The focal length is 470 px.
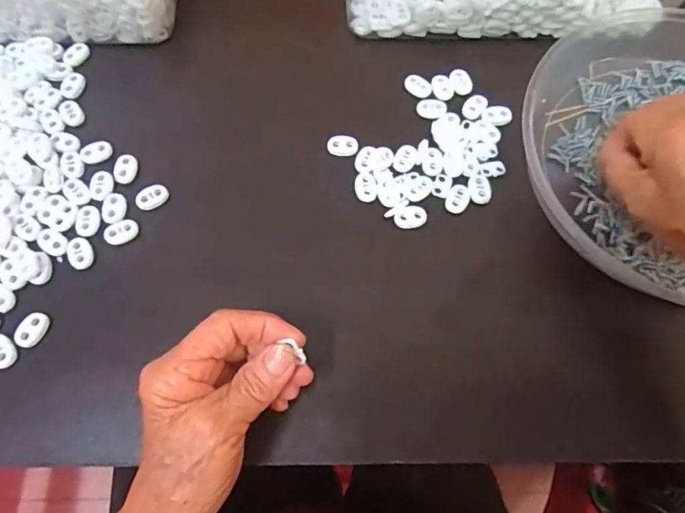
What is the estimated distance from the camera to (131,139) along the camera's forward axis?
35.4cm

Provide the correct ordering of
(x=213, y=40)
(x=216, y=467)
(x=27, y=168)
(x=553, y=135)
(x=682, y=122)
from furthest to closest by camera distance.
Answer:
(x=213, y=40) > (x=553, y=135) > (x=27, y=168) > (x=682, y=122) > (x=216, y=467)

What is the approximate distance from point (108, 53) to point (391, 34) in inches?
9.20

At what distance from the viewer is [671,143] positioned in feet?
0.87

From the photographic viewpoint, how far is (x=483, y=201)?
1.124ft

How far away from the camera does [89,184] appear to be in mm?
332

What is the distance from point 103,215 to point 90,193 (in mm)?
21

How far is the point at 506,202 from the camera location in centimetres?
34.6

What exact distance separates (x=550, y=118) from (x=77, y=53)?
380mm

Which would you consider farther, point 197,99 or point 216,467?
point 197,99

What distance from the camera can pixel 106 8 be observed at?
0.35 metres

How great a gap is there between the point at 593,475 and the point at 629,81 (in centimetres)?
45.1

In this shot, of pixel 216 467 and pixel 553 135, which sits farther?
pixel 553 135

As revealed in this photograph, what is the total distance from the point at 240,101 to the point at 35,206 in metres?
0.17

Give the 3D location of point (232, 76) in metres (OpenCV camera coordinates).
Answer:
(-0.093, -0.152, 0.396)

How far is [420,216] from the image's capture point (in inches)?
13.22

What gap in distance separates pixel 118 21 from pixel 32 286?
0.21 meters

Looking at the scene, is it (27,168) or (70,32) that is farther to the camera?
(70,32)

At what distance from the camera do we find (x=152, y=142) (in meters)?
0.36

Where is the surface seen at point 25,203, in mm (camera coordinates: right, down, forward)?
(-222, -37, 323)

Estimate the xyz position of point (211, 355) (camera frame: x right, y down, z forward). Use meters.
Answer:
(-0.066, 0.050, 0.236)

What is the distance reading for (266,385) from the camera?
0.805ft

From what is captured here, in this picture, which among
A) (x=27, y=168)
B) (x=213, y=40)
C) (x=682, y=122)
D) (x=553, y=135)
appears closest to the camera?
(x=682, y=122)
